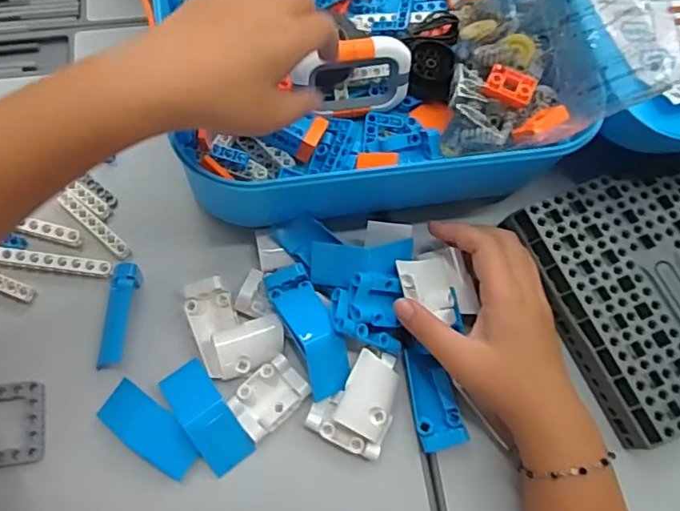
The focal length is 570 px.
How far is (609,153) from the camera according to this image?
435 mm

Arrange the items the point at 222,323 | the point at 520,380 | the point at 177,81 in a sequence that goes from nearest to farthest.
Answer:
the point at 177,81
the point at 520,380
the point at 222,323

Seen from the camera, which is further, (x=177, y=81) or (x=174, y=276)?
(x=174, y=276)

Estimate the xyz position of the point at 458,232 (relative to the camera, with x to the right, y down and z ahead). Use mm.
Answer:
(74, -15, 379)

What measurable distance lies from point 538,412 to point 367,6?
1.113 ft

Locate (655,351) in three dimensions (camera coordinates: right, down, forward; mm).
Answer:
(202, 61, 402)

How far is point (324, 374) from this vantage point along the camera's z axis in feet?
1.216

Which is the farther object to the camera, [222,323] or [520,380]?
[222,323]

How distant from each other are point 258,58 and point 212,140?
15.1cm

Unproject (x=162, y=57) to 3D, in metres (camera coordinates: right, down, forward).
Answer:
(-0.085, -0.094, 0.259)

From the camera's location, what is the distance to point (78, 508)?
339mm

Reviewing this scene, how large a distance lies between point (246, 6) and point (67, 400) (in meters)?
0.275

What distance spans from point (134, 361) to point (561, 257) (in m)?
0.302

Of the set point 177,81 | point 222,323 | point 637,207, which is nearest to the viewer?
point 177,81

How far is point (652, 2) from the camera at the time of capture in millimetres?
479

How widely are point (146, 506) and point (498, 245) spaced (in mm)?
276

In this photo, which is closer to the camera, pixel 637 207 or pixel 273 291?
pixel 273 291

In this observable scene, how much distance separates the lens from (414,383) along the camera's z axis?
392 mm

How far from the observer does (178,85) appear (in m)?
0.263

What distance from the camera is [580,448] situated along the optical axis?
347 millimetres

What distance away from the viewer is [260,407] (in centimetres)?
37.8

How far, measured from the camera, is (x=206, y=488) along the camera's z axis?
36.1 cm

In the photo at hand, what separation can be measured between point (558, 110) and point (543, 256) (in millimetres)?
99
